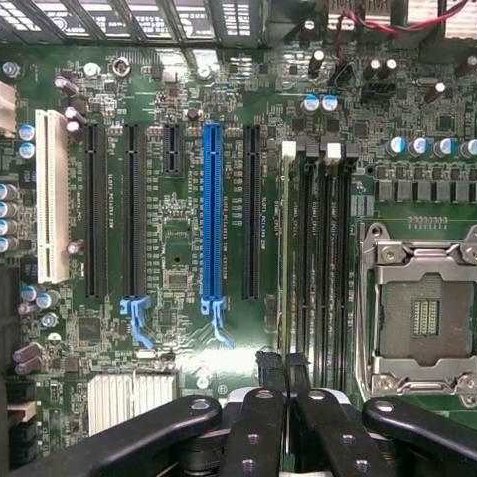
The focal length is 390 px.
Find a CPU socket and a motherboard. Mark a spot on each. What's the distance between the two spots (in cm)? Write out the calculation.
CPU socket: at (427, 328), depth ≈ 21.2 cm
Motherboard: at (220, 206), depth ≈ 19.9 cm
Gap across the image ≈ 12.9 cm
Depth gap = 21.2 − 19.9 = 1.3 cm
Total distance = √(gap across the image² + depth gap²) = √(12.9² + 1.3²) = 13.0 cm
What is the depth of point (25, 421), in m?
0.21
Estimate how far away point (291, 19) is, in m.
0.20
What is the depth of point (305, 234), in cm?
20.9
